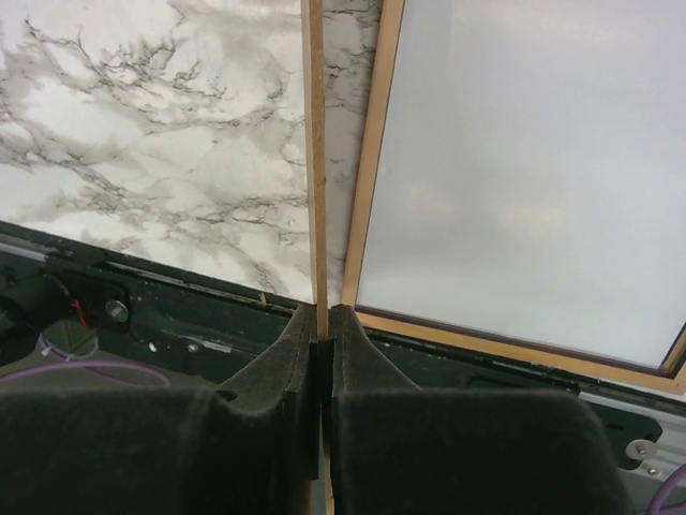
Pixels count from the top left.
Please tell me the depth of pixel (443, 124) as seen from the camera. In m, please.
Around 0.352 m.

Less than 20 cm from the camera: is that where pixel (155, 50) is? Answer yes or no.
no

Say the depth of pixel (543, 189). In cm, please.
About 35.8 cm.

